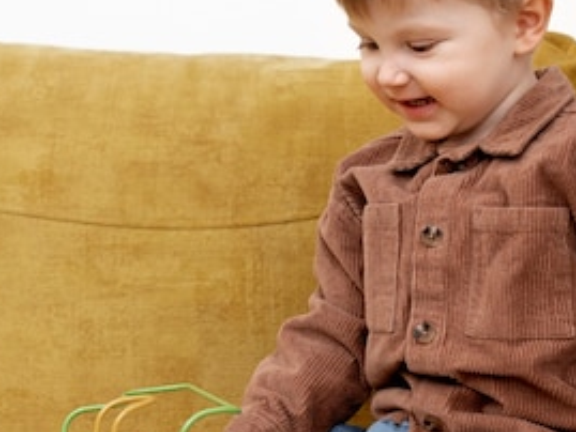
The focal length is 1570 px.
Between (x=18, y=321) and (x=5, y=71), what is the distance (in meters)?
0.31

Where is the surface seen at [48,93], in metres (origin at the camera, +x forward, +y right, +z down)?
(1.81, -0.28, -0.14)

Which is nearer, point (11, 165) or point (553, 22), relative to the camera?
point (11, 165)

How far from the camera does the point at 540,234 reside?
1.41m

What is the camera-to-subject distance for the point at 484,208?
144 cm

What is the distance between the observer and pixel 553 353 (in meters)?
1.40

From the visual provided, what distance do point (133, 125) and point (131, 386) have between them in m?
0.30

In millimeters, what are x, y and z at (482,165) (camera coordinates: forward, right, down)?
(1475, 181, -47)

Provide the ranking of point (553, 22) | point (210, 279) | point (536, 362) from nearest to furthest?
1. point (536, 362)
2. point (210, 279)
3. point (553, 22)

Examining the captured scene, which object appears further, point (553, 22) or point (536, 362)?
point (553, 22)

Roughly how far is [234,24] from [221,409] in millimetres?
923

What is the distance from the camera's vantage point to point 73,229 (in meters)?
1.76

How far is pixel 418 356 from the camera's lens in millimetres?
1454

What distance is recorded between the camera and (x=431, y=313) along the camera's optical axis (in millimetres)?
1456

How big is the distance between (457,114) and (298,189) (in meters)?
0.33

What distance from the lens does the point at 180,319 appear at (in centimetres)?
173

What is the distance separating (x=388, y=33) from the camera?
144cm

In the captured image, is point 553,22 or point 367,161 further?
point 553,22

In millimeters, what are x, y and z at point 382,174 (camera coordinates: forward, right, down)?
(1570, 93, -41)

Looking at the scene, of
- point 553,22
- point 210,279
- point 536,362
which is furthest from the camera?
point 553,22

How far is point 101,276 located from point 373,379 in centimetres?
36

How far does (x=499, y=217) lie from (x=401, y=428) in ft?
0.74

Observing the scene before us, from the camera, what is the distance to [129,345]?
172cm
